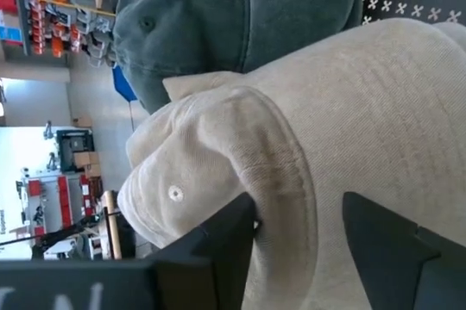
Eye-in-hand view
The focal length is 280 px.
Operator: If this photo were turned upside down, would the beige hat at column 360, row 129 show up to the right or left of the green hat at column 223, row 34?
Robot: left
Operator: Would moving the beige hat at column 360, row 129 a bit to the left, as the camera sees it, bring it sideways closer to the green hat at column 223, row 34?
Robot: yes
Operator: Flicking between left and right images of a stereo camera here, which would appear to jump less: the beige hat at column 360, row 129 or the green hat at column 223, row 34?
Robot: the green hat
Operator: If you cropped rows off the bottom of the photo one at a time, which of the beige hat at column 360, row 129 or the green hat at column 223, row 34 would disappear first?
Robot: the beige hat
